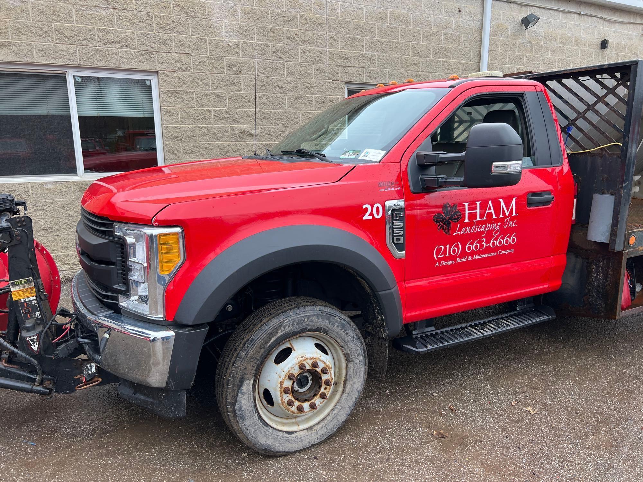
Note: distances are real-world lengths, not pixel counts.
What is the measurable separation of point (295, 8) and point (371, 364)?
574 cm

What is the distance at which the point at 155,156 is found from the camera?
22.4ft

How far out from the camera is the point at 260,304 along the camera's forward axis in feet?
10.1

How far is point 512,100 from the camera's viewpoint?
3578mm

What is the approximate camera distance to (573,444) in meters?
2.91

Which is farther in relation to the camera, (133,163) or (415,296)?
(133,163)

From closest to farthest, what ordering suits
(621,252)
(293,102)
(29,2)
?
1. (621,252)
2. (29,2)
3. (293,102)

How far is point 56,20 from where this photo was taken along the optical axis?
5.91 m

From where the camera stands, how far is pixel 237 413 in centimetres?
260

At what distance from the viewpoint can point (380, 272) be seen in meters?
2.85

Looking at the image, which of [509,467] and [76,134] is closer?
[509,467]

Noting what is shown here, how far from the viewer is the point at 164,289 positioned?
239 centimetres

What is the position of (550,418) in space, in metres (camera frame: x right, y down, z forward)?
(1.48, 1.15, 3.19)

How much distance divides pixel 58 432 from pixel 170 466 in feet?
2.84

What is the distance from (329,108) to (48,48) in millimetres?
3931

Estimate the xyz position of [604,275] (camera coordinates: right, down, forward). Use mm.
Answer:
(2205, 267, 3861)

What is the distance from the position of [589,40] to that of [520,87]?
8.23 m

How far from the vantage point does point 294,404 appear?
2.77 metres

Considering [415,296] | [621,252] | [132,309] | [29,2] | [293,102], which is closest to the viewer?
[132,309]

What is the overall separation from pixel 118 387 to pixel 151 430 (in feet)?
1.68

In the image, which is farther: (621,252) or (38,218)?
(38,218)

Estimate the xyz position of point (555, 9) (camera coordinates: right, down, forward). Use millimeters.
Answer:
(4499, -4450, 9523)

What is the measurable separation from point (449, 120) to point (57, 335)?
293 centimetres
